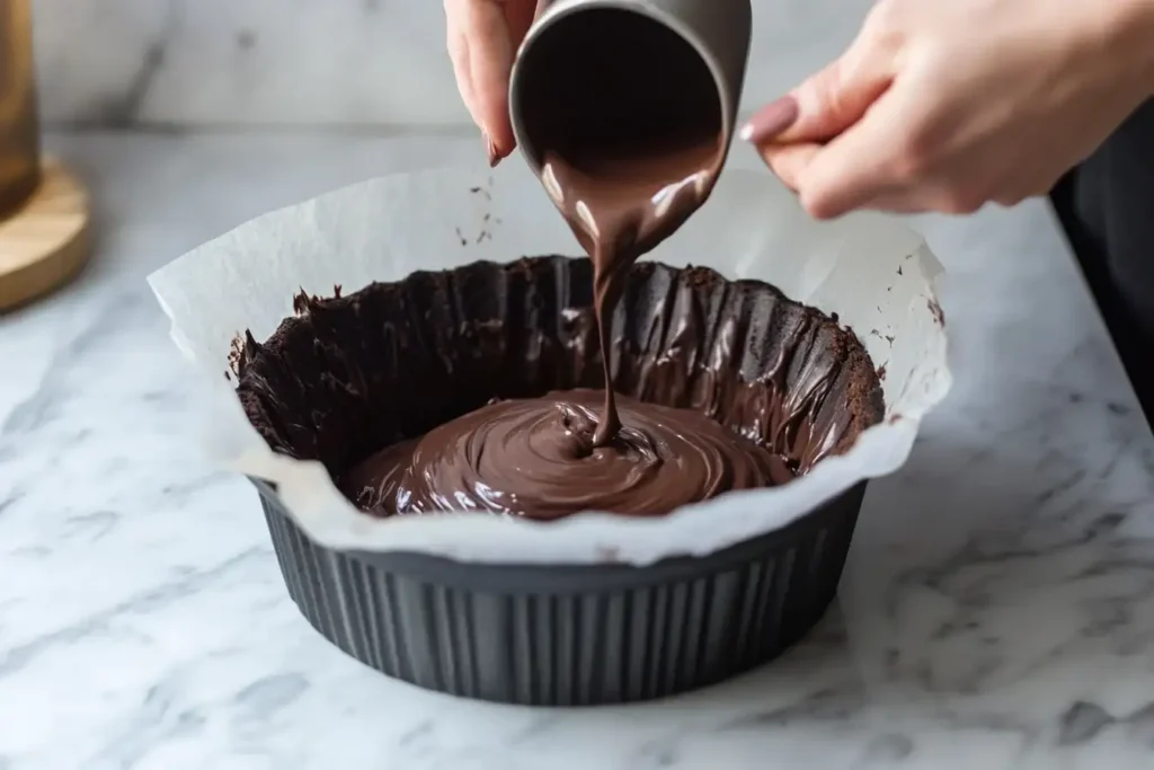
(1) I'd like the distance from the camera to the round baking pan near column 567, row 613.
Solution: I'd estimate 22.6 in.
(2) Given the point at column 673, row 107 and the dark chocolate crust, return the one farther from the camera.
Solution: The dark chocolate crust lies farther out.
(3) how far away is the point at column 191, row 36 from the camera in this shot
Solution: Estimated at 34.1 in.
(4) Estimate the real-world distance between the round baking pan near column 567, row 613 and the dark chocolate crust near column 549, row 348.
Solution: ~7.3 in
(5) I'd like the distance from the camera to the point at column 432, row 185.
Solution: Close to 28.7 in.
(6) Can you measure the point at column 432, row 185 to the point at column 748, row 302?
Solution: Best guess: 4.9 in.
